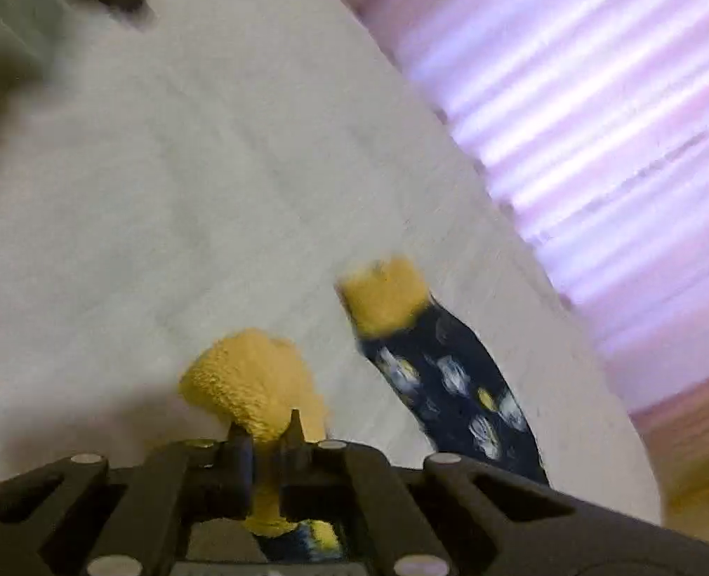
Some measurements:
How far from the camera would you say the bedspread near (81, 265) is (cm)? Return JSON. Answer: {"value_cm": 30.1}
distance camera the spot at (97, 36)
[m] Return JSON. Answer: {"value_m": 0.402}
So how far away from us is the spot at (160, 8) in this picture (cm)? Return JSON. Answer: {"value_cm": 50.1}
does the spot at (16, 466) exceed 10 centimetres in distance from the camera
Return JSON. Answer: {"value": true}
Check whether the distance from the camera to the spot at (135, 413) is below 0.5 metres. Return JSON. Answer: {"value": true}
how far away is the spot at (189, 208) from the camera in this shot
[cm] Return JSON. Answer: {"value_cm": 39.5}
